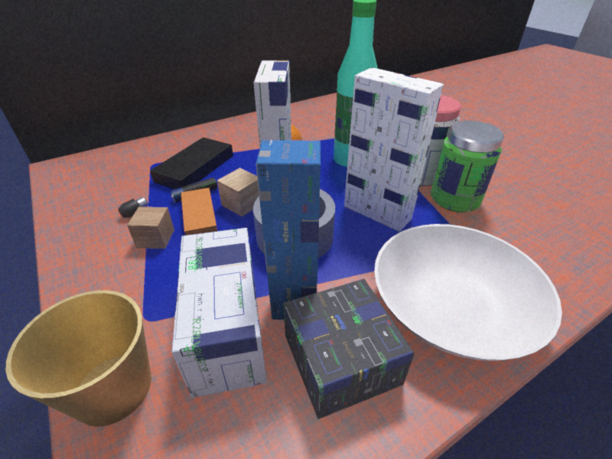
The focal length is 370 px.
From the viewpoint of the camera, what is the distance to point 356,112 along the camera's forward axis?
0.428 metres

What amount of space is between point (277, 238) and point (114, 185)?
15.14 inches

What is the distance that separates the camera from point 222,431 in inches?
11.51

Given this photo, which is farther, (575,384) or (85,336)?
(575,384)

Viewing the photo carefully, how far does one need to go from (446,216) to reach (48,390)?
0.470 metres

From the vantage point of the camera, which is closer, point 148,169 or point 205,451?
point 205,451

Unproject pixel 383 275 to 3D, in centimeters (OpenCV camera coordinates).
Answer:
(8.1, 4.7, 38.2)

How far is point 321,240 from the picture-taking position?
42.7 cm

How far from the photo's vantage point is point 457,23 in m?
1.075

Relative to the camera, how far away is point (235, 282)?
0.317m

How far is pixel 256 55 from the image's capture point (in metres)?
0.813

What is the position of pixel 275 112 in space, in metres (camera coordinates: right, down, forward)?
(-0.038, -0.143, 0.449)

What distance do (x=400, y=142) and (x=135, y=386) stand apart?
0.348 meters

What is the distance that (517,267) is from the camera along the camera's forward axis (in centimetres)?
38.9

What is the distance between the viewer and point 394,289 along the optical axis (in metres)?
0.385

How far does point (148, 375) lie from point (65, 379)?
0.217 ft

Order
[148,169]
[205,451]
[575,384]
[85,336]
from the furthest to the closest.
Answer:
[575,384] > [148,169] > [85,336] > [205,451]

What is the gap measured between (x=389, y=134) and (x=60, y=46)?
1.937ft

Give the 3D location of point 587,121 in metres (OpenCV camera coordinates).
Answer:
(0.570, -0.219, 0.742)

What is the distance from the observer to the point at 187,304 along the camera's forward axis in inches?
11.78

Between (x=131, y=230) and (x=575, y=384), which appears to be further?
(x=575, y=384)

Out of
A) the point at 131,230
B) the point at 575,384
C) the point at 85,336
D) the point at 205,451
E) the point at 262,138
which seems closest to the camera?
the point at 205,451

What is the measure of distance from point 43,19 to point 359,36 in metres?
0.514
